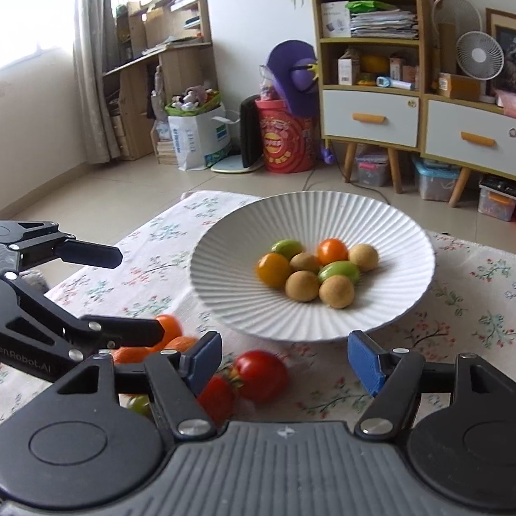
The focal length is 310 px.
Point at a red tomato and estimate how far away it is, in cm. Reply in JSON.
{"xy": [262, 373], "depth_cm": 18.2}
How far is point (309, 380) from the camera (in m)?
0.202
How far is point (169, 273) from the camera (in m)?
0.319
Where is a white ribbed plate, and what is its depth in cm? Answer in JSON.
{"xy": [223, 280], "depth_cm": 25.5}
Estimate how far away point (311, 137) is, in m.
1.301
